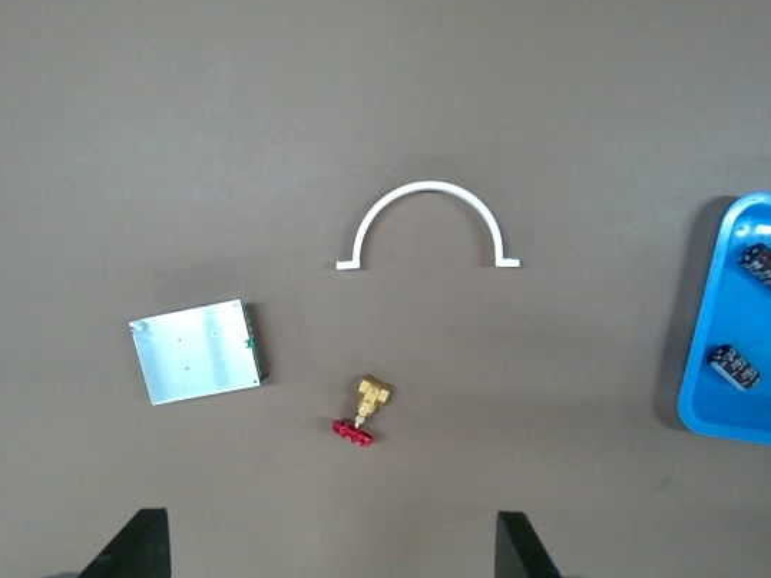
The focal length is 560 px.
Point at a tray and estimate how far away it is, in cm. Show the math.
Position in the image: (763, 327)
Endpoints: (749, 194), (749, 441)
Size in pixels = 441 - 194 = 247 px
Real size ≈ 26.6 cm
Distance = focal length * real size / size in pixels = 560 * 26.6 / 247 = 60.3 cm
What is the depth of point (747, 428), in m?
0.606
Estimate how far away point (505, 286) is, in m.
0.623
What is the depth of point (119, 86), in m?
0.608
